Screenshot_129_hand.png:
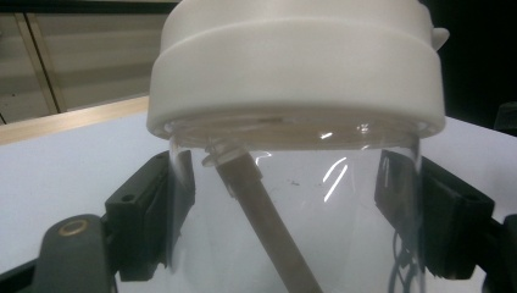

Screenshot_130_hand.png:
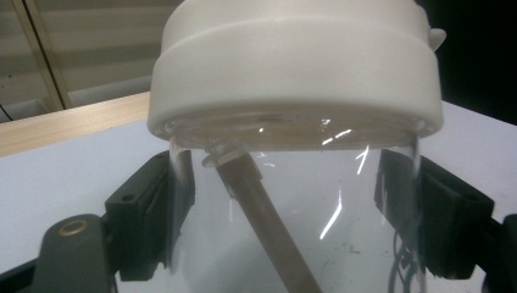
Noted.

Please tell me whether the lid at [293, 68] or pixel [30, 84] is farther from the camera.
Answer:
pixel [30, 84]
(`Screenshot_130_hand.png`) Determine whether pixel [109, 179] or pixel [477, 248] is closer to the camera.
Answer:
pixel [477, 248]
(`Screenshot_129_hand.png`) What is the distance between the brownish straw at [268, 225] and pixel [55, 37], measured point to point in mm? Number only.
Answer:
1444
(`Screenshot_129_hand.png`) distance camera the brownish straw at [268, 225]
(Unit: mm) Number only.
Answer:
62
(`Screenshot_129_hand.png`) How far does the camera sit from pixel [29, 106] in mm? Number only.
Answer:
1132
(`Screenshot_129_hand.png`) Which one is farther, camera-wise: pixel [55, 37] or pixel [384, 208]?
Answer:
pixel [55, 37]
